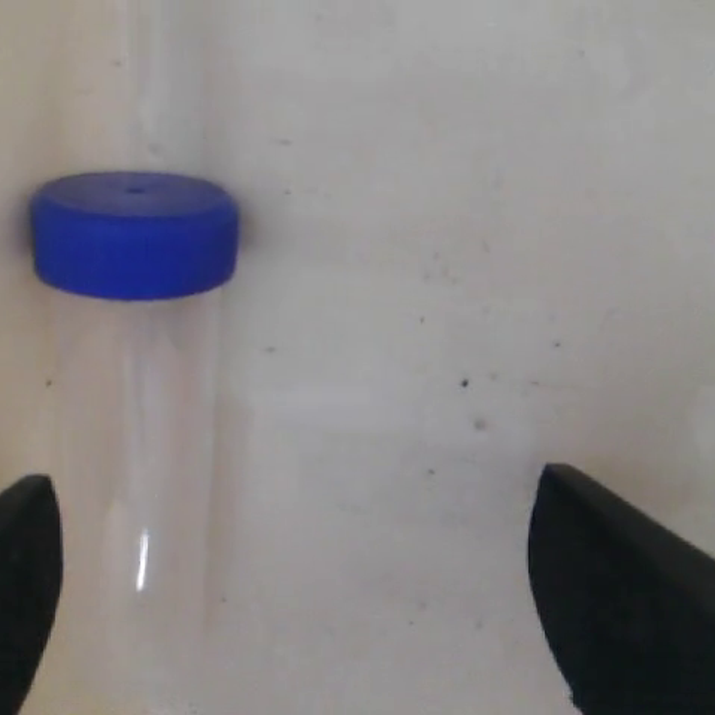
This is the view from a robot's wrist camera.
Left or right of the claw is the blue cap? Left, judging by the image.
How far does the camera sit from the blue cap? Roughly 11 cm.
